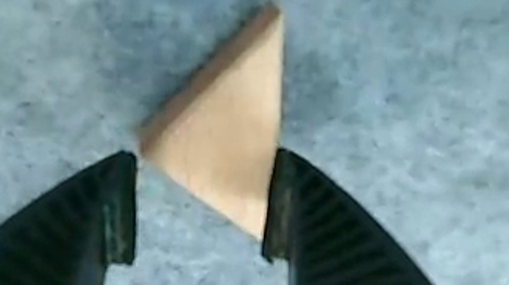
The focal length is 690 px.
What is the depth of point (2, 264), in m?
0.09
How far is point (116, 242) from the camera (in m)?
0.11
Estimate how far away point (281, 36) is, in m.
0.12
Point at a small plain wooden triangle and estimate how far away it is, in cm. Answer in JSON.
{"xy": [213, 137], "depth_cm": 12.1}
